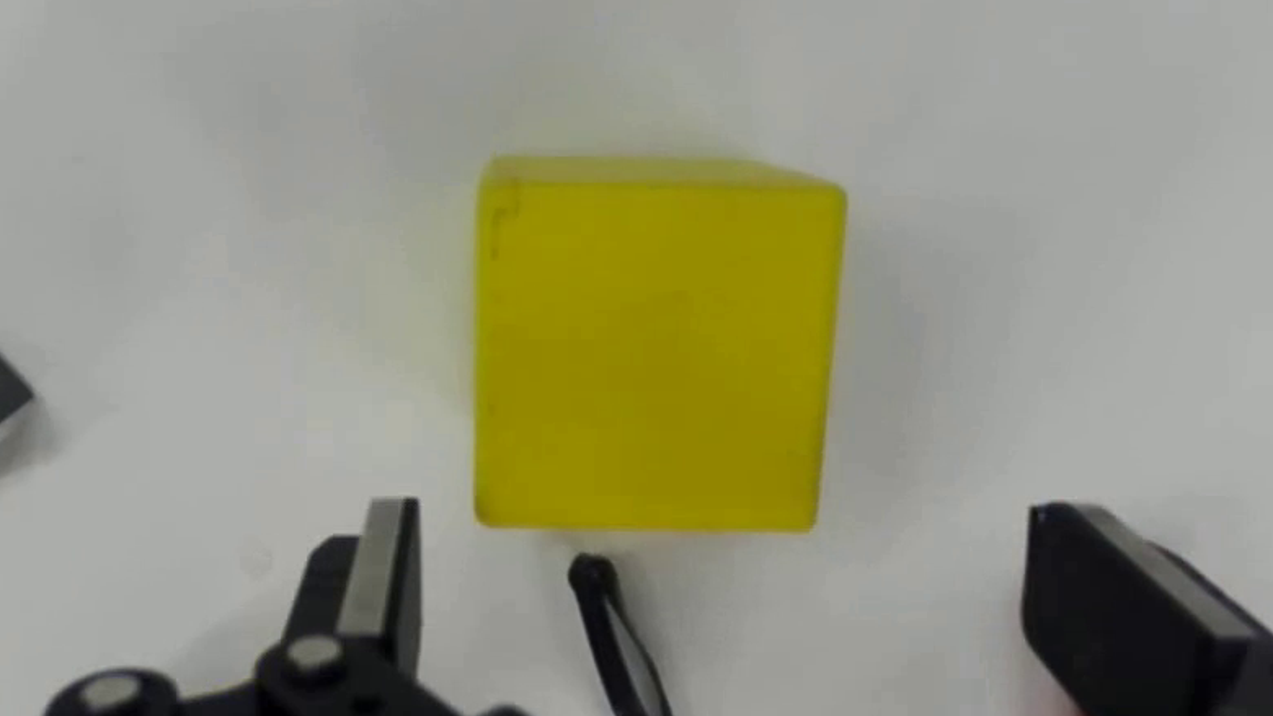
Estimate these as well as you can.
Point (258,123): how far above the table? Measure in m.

0.000 m.

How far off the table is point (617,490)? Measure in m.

0.049 m.

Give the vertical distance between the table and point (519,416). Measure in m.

0.049 m.

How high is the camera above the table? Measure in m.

0.200 m.

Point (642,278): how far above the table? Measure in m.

0.050 m.

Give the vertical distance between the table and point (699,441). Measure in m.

0.049 m.

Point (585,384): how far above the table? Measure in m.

0.049 m.

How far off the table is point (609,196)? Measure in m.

0.050 m.

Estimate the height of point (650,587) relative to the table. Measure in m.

0.000 m.

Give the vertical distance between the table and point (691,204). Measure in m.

0.050 m.

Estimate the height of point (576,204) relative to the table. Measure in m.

0.050 m.

